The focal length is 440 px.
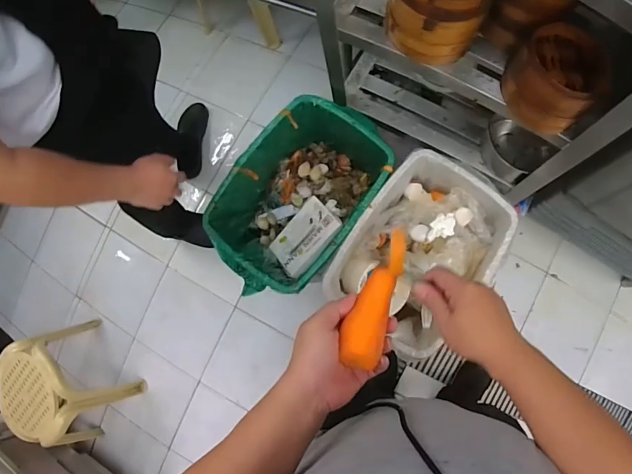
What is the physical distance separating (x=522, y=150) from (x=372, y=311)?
2.303ft

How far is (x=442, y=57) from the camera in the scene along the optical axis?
2.078 feet

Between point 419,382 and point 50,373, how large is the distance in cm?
115.5

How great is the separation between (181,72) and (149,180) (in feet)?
3.741

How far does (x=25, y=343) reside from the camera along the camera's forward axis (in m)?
1.147

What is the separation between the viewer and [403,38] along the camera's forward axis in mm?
616

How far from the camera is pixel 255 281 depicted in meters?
0.964

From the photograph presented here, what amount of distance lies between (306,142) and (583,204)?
0.703 metres

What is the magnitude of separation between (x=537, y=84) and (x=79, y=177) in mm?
712

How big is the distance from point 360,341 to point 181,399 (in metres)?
1.243

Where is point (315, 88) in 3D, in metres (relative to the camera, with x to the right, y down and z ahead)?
(-0.013, -0.577, 1.656)

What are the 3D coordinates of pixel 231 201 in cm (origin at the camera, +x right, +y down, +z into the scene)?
(-19.6, -8.2, 100.6)

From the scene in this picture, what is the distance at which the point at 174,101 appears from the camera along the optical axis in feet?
5.360

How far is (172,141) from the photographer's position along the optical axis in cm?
154.6

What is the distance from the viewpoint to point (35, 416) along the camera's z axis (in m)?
1.050

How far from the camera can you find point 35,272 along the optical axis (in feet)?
5.070

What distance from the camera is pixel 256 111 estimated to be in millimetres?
1599

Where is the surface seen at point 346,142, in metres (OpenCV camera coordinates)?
(0.076, -0.249, 1.146)
